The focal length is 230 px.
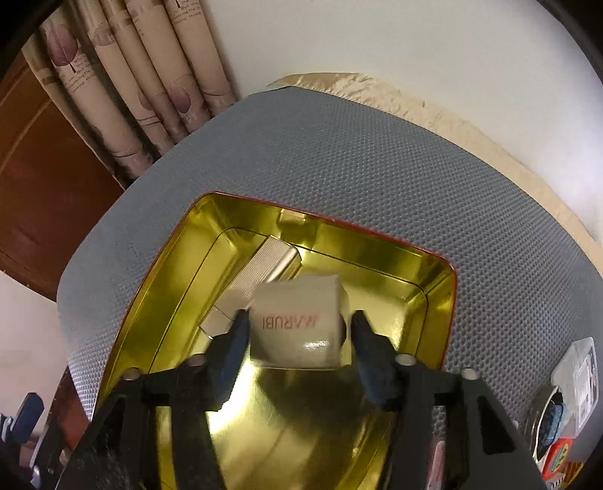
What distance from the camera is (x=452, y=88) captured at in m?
0.21

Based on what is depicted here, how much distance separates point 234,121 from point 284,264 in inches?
10.51

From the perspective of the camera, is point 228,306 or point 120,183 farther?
point 120,183

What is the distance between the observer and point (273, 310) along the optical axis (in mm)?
111

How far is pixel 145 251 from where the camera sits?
0.21 metres

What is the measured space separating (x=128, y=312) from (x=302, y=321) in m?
0.11

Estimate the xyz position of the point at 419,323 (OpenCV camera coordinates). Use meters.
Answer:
(0.078, 0.044, 0.133)

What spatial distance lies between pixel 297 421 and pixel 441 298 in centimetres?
12.4

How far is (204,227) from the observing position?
0.16m

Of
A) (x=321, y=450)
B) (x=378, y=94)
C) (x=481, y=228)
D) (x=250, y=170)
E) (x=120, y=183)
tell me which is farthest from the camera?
(x=120, y=183)

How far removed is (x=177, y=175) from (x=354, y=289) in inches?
9.98

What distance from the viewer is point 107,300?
188 millimetres

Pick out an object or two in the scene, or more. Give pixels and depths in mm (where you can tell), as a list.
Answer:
- gold tin (433, 279): 128 mm
- ribbed silver bar (264, 271): 156 mm
- cream MARUBI box (298, 320): 106 mm
- clear plastic case (579, 373)

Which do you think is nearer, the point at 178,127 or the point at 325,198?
the point at 325,198

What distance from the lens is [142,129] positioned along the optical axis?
0.43 m

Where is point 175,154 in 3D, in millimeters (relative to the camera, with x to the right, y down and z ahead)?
(-187, -151, 284)

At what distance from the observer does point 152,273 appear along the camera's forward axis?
0.427 feet

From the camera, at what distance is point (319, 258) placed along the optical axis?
16.8cm
